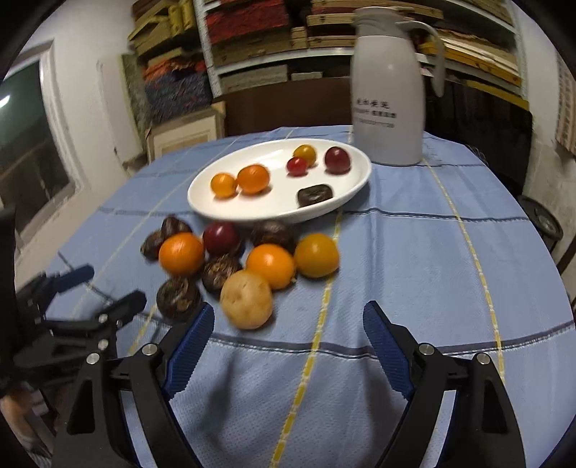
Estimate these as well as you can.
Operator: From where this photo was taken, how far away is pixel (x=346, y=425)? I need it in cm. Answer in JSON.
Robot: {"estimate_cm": 9.7}
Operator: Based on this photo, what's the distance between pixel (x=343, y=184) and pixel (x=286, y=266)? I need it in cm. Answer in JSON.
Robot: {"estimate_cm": 17.1}
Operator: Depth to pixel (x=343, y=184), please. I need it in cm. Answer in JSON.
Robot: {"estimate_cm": 28.8}
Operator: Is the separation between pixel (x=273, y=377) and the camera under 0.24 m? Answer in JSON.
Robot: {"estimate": true}
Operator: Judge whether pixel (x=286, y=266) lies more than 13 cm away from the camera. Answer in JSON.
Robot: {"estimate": true}
